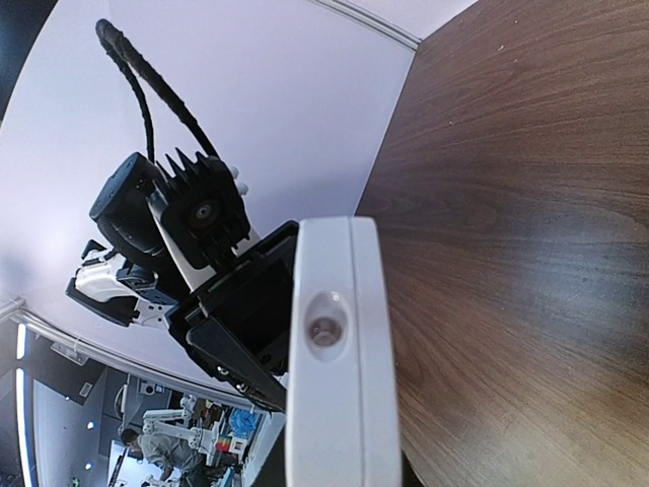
1. which is nearer, point [466, 421] or point [591, 381]
Answer in JSON.
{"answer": "point [591, 381]"}
2. Which would the camera see as farther away: point [595, 393] or point [484, 299]? Answer in JSON.
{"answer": "point [484, 299]"}
3. Depth of point [232, 193] from the viewer (inches)? Answer in JSON.
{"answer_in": 5.9}
4. If I'm looking through this camera, how far away is point [93, 437] (inches)? Answer in JSON.
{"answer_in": 156.2}
5. What distance separates point [490, 188] from the camera (inches)? Answer in JSON.
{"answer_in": 13.7}
6. Please determine how far apart point [466, 421] and point [490, 188] are. Measure in inches. Answer in JSON.
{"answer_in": 9.5}
